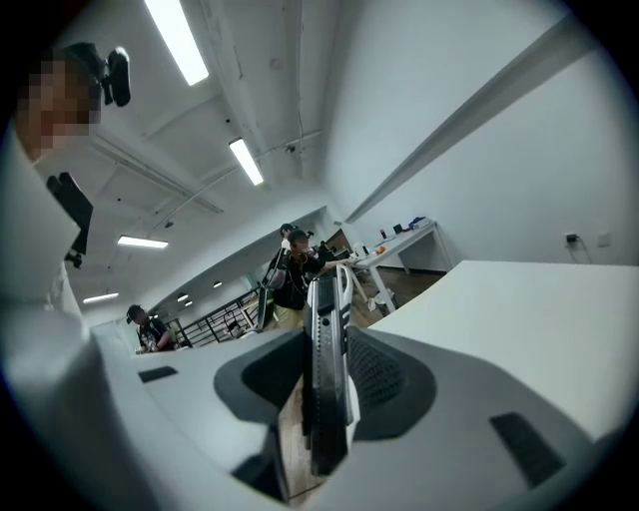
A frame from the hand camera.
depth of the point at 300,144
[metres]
2.689 m.
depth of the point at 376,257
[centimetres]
145.3 cm.
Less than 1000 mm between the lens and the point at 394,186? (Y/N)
N.
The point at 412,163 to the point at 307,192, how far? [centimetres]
323.2 cm.
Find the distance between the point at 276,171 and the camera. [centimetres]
348.7 cm.
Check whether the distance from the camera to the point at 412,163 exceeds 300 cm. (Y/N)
N.
